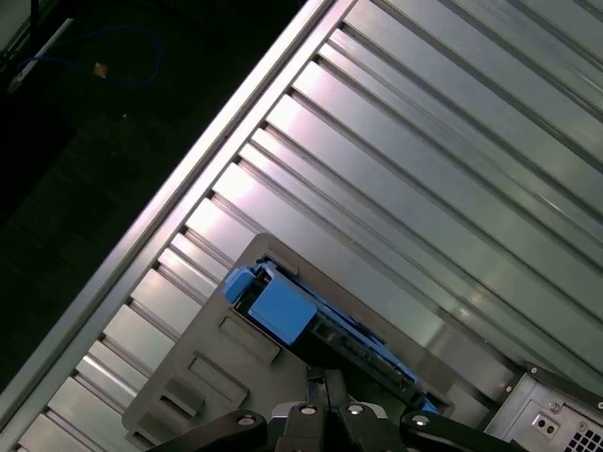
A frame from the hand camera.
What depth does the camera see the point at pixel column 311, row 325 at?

178 mm.

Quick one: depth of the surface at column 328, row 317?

193 mm.

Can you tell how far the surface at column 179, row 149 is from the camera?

1159 mm.

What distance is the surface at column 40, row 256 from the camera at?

1140 mm.

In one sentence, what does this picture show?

A robot gripper is over a grey tray holding a blue and black part, on a slotted metal table with a metal box at the lower right and a dark floor beyond the table's edge.

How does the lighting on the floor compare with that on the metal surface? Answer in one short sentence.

The floor is very dark, while the metal surface is bright and reflective.

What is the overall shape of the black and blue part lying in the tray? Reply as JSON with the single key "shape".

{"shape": "elongated"}

